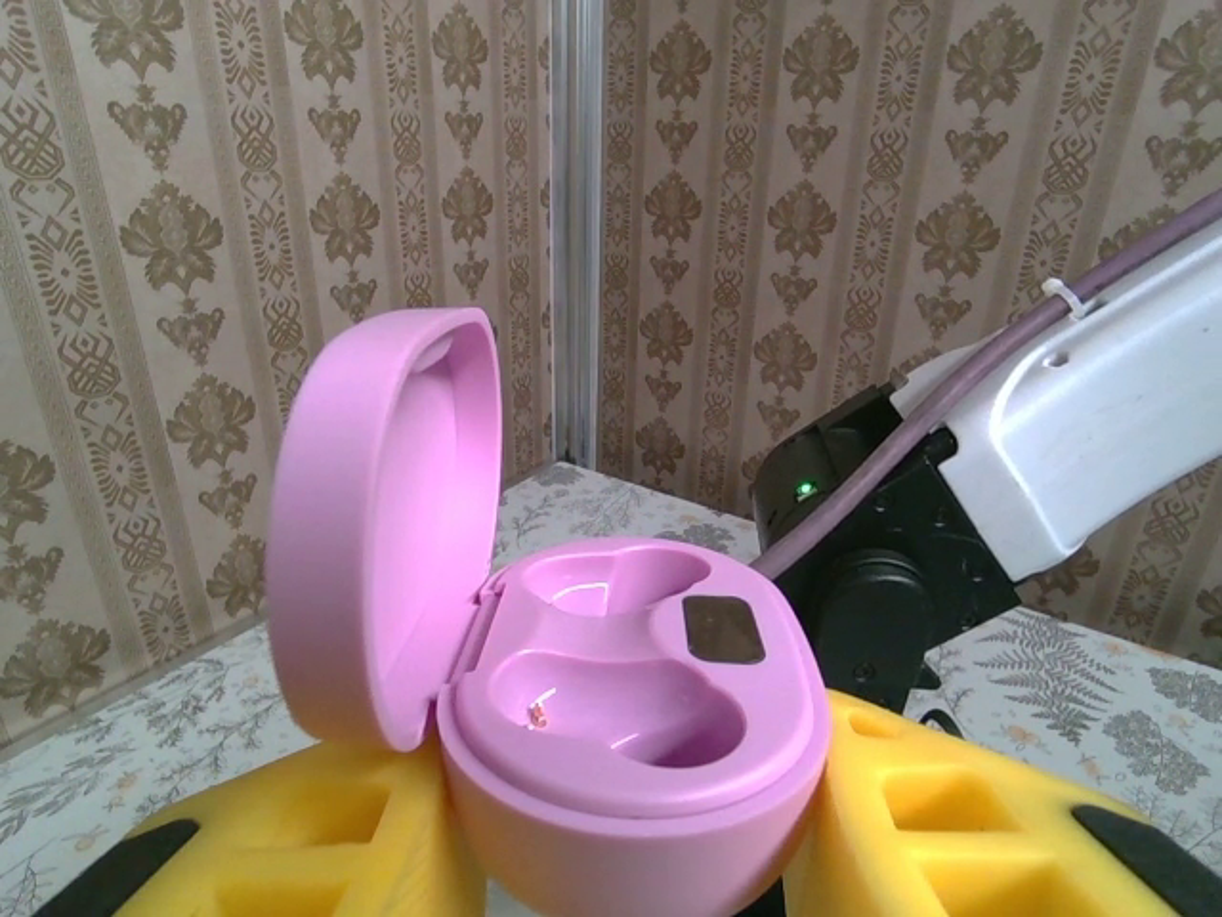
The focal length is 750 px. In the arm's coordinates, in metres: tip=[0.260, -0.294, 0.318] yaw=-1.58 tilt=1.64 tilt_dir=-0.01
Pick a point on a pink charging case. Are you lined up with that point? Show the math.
Pink charging case: pixel (640, 707)
Going straight down, the gripper lands at: (631, 732)
Offset right in the image ≈ 0.000 m
Offset up in the image ≈ -0.011 m (as if seen from straight overhead; perspective puts the point's pixel above the landing spot)
Image right, in the arm's axes = (cos(yaw), sin(yaw)) = (cos(-1.58), sin(-1.58)) = (-0.009, -1.000)
Image up, in the arm's axes = (-sin(yaw), cos(yaw)) = (1.000, -0.009)
Move = offset right × image right + offset up × image up = 0.000 × (-0.009, -1.000) + (-0.011) × (1.000, -0.009) = (-0.011, 0.000) m
Target = tip + move = (0.260, -0.294) + (-0.011, 0.000) = (0.249, -0.294) m
Length of the move = √((-0.011)² + 0.000²) = 0.011 m
Lined up (within 0.02 m)? 0.011 < 0.02, so yes
